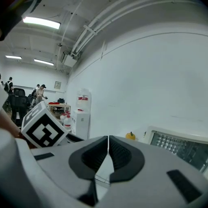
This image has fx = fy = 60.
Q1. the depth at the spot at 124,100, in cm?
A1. 72.2

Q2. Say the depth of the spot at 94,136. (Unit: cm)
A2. 107.6

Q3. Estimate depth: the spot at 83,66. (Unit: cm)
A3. 198.6

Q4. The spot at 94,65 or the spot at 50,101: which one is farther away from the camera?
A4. spot at 50,101

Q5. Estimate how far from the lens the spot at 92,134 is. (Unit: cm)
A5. 112.8

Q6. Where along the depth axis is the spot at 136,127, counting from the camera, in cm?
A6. 57.2

